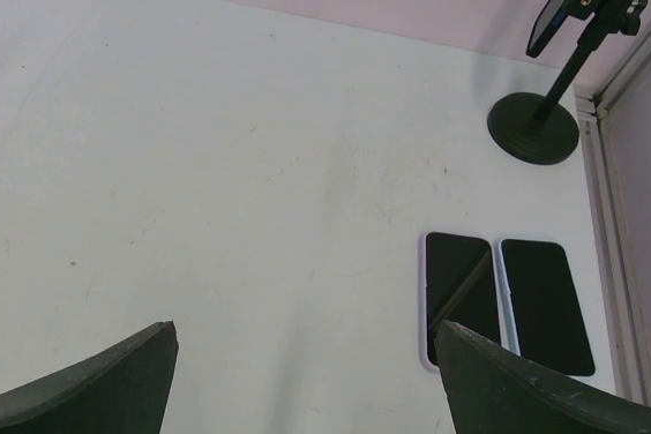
The phone at (546, 326) is located 36 cm from the end effector's fingertips.
